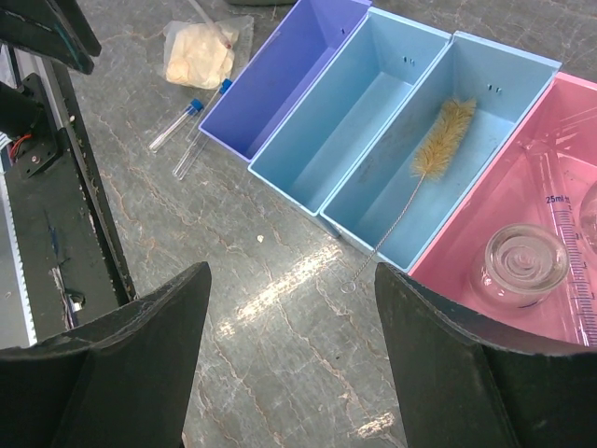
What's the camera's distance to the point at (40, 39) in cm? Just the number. 29.9
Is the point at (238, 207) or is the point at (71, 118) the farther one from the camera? point at (71, 118)
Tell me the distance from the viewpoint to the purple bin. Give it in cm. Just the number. 36.8
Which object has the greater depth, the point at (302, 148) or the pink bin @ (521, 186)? point at (302, 148)
